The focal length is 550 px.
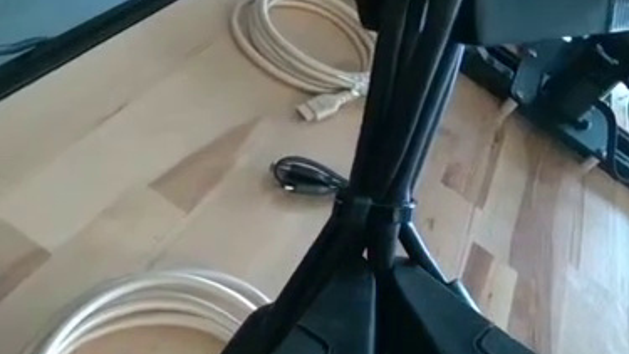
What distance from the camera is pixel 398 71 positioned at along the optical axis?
0.102m

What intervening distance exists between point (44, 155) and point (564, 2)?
307 millimetres

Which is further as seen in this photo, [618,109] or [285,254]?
[618,109]

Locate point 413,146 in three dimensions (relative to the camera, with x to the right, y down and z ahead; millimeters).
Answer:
(19, -6, 103)

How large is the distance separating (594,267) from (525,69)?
0.233m

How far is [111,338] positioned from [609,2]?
262mm

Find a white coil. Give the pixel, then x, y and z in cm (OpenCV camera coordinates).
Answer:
(126, 321), at (-9.6, 7.4, 27.8)

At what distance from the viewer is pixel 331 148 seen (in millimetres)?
429

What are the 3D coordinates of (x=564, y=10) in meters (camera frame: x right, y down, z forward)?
(0.045, -0.030, 0.096)

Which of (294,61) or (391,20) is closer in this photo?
(391,20)

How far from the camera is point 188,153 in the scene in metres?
0.368

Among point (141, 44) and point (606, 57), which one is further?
point (606, 57)

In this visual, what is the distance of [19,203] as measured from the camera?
11.79 inches

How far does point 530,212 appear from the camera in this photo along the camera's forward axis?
484 mm

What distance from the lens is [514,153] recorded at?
0.531m

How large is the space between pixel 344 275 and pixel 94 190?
266mm

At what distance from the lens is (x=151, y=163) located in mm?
351

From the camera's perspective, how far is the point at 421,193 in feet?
1.440
